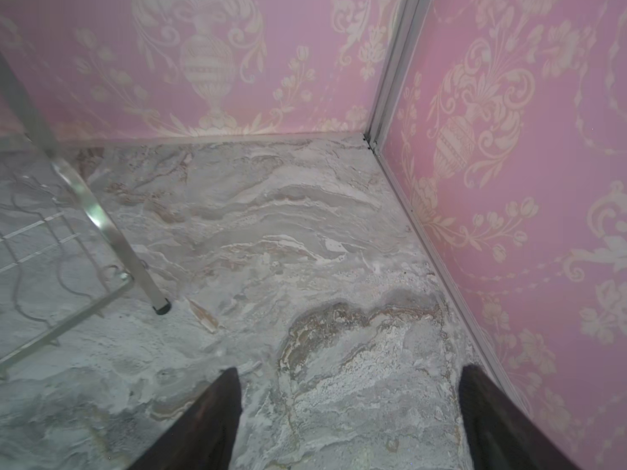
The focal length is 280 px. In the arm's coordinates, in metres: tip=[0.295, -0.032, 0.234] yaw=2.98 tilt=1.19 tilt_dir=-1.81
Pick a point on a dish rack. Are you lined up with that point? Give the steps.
Dish rack: pixel (41, 260)
Where the gripper would land if lowered straight down: (300, 451)
Error right in the image ≈ -0.321 m
Error up in the image ≈ 0.156 m
Image right, in the arm's axes = (cos(yaw), sin(yaw)) = (cos(2.98), sin(2.98)) = (-0.987, 0.161)
Image up, in the arm's axes = (-sin(yaw), cos(yaw)) = (-0.161, -0.987)
Move = error right × image right + error up × image up = -0.321 × (-0.987, 0.161) + 0.156 × (-0.161, -0.987) = (0.292, -0.206) m
Goal = tip + move = (0.295, -0.032) + (0.292, -0.206) = (0.587, -0.238) m
Distance to move = √(0.292² + (-0.206)²) = 0.357 m
Lined up (within 0.02 m)? 0.357 ≥ 0.02, so no
